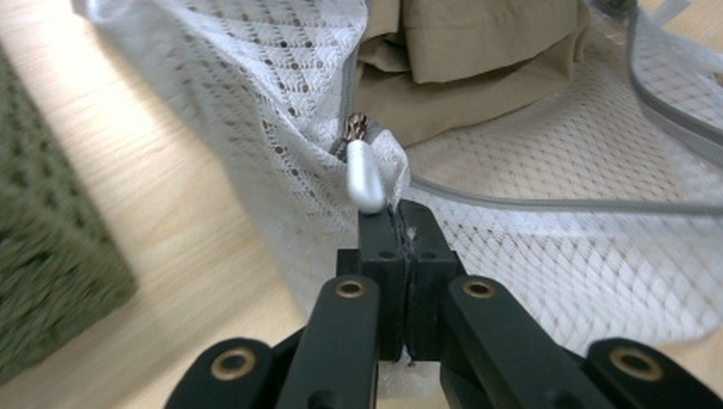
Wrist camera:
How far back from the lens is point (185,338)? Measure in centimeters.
Approx. 14.5 centimeters
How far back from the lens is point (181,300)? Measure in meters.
Approx. 0.153 meters
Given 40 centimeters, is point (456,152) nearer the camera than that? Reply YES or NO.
YES
